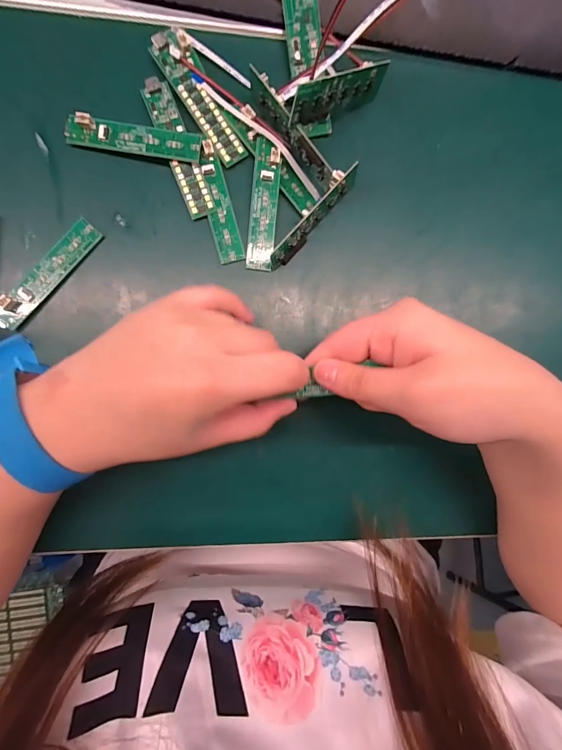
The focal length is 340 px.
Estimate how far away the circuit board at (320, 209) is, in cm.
22.9
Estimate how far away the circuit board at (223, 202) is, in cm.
22.6
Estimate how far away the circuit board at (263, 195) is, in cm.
22.7
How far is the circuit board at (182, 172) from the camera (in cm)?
22.1
